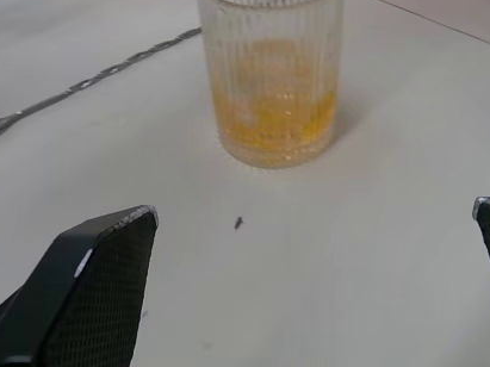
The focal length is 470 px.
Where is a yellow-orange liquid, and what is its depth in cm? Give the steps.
Location: (275, 101)
Edge pixels: (215, 102), (335, 102)
Size in the image = 335 - 215 = 120 px
Actual size ≈ 6.3 cm
Distance = focal length · actual size / size in the image = 470 · 6.3 / 120 = 24.7 cm
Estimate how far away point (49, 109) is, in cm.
29.2
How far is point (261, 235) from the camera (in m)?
0.227
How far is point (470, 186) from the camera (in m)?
0.241
